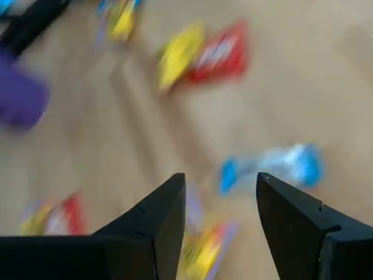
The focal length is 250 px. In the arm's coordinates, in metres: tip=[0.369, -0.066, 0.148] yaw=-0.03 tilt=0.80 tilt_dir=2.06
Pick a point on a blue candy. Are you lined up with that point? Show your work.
Blue candy: at (273, 166)
Spot straight below the gripper: (286, 204)
Gap right in the image ≈ -0.005 m
Gap up in the image ≈ 0.033 m
Image right, in the arm's axes = (cos(yaw), sin(yaw)) = (cos(-0.03), sin(-0.03)) = (1.000, -0.030)
Image up, in the arm's axes = (-sin(yaw), cos(yaw)) = (0.030, 1.000)
Move = gap right × image right + gap up × image up = -0.005 × (1.000, -0.030) + 0.033 × (0.030, 1.000) = (-0.004, 0.033) m
Target = tip + move = (0.369, -0.066) + (-0.004, 0.033) = (0.365, -0.033) m
Distance to move = √((-0.004)² + 0.033²) = 0.033 m
Lined up (within 0.02 m)? 0.033 ≥ 0.02, so no
